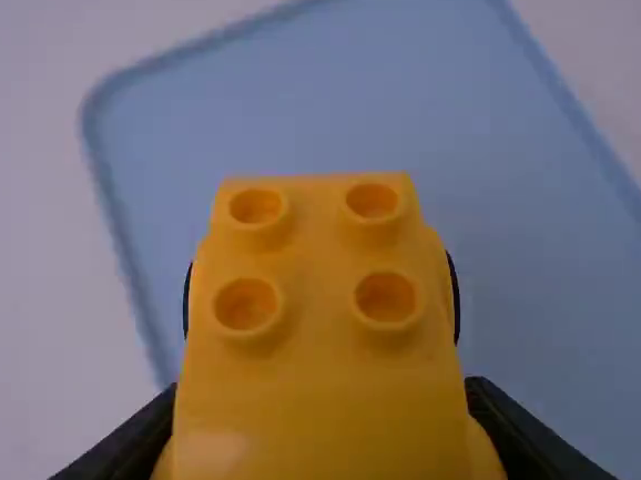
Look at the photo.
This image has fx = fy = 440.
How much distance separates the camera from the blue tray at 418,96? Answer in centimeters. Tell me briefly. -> 26.8 centimeters from the camera.
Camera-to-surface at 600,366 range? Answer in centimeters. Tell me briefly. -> 21.8 centimeters, roughly.
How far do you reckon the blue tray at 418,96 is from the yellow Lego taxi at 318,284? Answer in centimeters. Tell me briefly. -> Around 22.0 centimeters, point to point.
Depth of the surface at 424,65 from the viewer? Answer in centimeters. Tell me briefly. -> The surface at 424,65 sits about 27.3 centimeters away.
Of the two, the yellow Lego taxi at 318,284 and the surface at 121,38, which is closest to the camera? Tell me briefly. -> That would be the yellow Lego taxi at 318,284.
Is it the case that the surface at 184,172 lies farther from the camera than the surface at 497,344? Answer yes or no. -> yes
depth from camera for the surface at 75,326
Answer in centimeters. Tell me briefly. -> 24.5 centimeters from the camera.
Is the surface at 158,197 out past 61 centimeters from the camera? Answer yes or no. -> no
